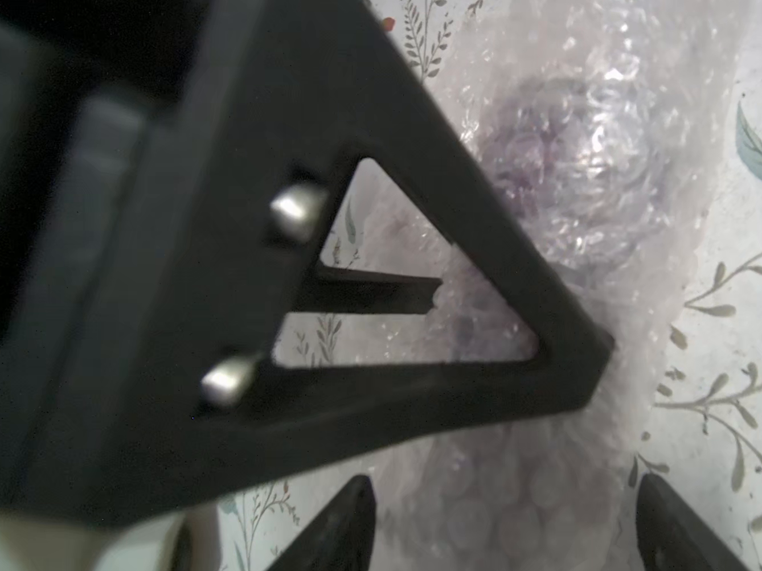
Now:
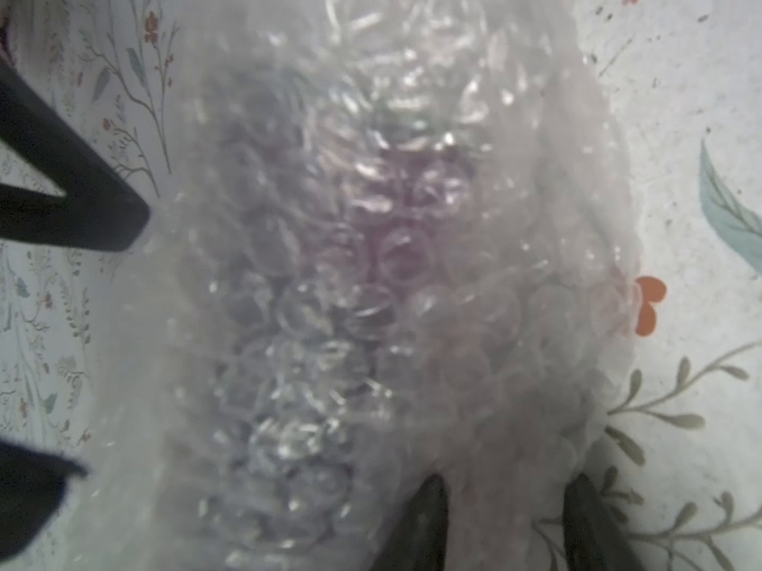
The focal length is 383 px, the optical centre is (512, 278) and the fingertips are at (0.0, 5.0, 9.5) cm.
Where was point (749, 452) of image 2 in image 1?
out of view
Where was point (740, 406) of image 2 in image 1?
out of view
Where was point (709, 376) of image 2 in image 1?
[740, 275]
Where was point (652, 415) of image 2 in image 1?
[694, 309]
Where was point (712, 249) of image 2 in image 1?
[744, 180]
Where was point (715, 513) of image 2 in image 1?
[742, 380]
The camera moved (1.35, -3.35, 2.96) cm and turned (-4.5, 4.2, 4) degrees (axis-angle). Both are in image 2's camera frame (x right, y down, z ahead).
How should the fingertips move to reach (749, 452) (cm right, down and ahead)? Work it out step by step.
Match in image 1: out of view, so can't triangulate
Depth by eye ≈ 7.9 cm
Right of the camera ≈ 4.9 cm
Down from the camera ≈ 3.4 cm
From the fingertips = (right, down, depth) - fingertips = (4.9, 3.4, 7.9) - (0.0, 5.0, 9.5) = (4.9, -1.6, -1.6) cm
If I closed now, would that point be between the fingertips? no
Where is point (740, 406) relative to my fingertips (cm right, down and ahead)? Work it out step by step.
Match in image 1: out of view, so can't triangulate
Depth by eye ≈ 8.0 cm
Right of the camera ≈ 4.8 cm
Down from the camera ≈ 2.5 cm
From the fingertips = (right, down, depth) - fingertips = (4.8, 2.5, 8.0) - (0.0, 5.0, 9.5) = (4.8, -2.5, -1.5) cm
If I closed now, would that point be between the fingertips? no
